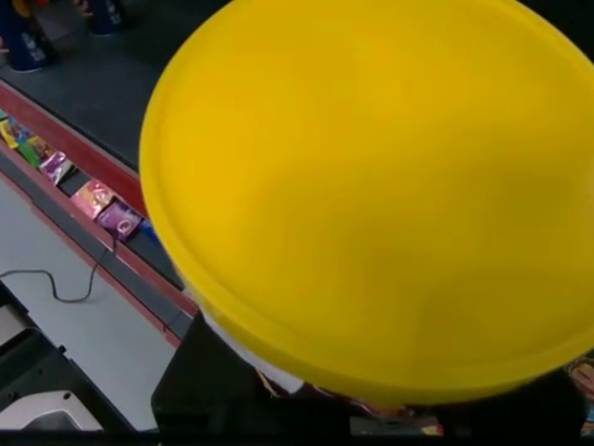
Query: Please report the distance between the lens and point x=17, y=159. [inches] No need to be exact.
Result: 44 inches
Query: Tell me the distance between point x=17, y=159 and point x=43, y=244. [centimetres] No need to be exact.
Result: 52 centimetres
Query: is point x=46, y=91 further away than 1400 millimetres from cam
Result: no
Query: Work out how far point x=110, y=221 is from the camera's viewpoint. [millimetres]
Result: 944 millimetres
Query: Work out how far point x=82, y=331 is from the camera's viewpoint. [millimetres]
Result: 1337 millimetres
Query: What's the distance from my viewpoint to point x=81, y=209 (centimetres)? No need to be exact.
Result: 99 centimetres
